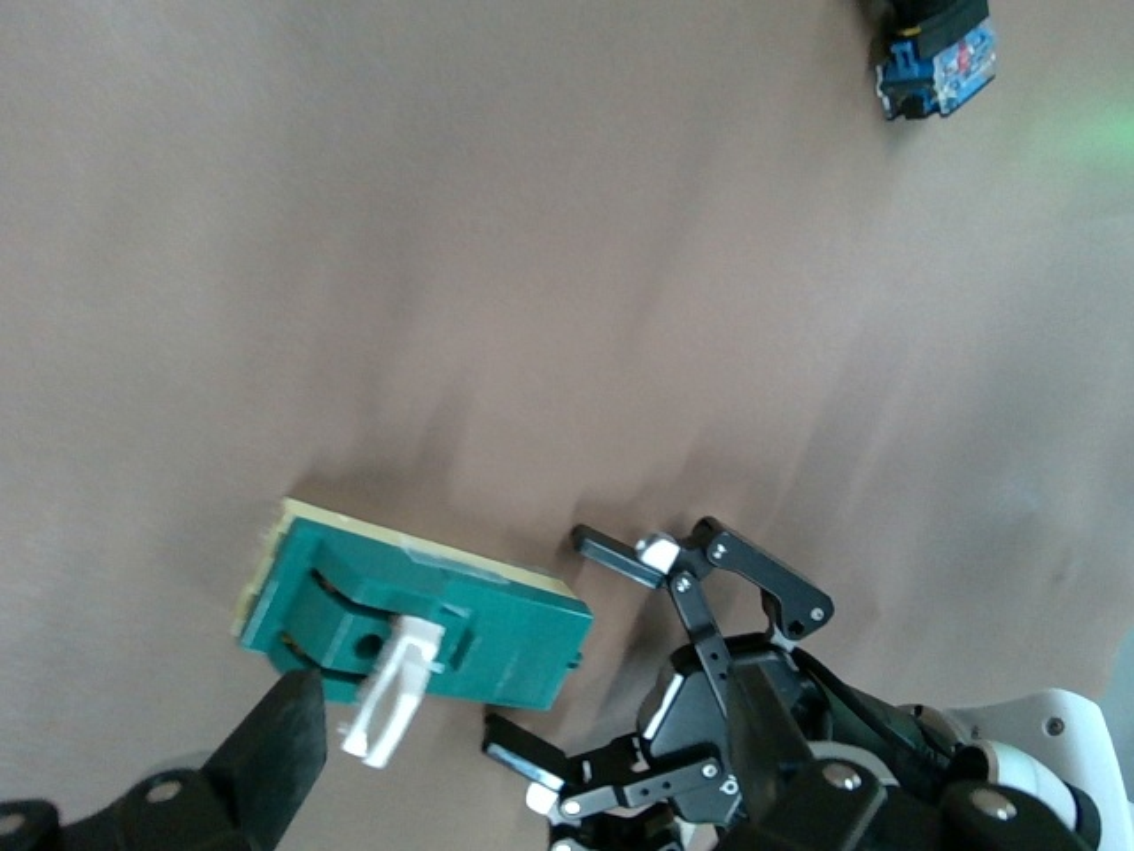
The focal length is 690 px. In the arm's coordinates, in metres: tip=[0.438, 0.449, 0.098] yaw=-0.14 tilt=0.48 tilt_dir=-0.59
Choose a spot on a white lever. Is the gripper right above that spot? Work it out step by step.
White lever: pixel (392, 692)
Going straight down, the gripper lands at: (420, 512)
Offset right in the picture ≈ -0.025 m
Offset up in the picture ≈ -0.033 m
Picture right, in the arm's axes = (cos(yaw), sin(yaw)) = (cos(-0.14), sin(-0.14)) = (0.990, -0.140)
Picture up, in the arm's axes = (-sin(yaw), cos(yaw)) = (0.140, 0.990)
Move = offset right × picture right + offset up × picture up = -0.025 × (0.990, -0.140) + (-0.033) × (0.140, 0.990) = (-0.029, -0.029) m
Goal = tip + move = (0.438, 0.449) + (-0.029, -0.029) = (0.409, 0.420) m
Distance to move = √((-0.029)² + (-0.029)²) = 0.041 m
Lined up (within 0.02 m)? 0.041 ≥ 0.02, so no
